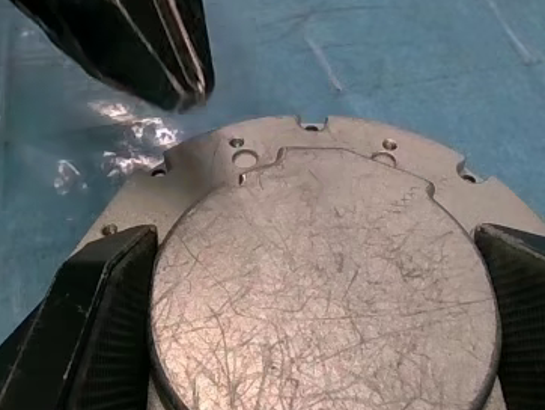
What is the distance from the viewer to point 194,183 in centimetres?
11.0

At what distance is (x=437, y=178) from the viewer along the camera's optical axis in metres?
0.11

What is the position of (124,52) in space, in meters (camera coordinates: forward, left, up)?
(0.090, 0.023, 0.023)

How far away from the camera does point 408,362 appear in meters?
0.08

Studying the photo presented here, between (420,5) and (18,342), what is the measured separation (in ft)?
0.64

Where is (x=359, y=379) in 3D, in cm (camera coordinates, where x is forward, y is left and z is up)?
(8.1, -1.2, -2.3)

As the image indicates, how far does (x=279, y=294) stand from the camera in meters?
0.09

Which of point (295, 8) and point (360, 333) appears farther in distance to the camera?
point (295, 8)

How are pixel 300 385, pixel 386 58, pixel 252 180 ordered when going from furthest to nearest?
1. pixel 386 58
2. pixel 252 180
3. pixel 300 385

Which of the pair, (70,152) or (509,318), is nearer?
(509,318)

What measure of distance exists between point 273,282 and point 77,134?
104 mm

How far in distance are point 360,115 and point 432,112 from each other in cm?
2.3

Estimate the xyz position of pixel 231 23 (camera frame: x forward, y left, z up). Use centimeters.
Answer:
(20.9, 1.5, 6.4)

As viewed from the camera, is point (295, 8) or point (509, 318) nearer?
point (509, 318)

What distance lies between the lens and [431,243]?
96mm

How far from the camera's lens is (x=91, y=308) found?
7.4 cm

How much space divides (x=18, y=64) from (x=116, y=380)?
0.15m

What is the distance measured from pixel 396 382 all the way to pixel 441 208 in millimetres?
33

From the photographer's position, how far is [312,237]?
3.78 inches

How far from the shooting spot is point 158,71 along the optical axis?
0.09 meters

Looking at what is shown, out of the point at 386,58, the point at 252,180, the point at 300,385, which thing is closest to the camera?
the point at 300,385

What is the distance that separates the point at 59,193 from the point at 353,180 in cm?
8.9

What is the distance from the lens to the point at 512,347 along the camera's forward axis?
0.09m
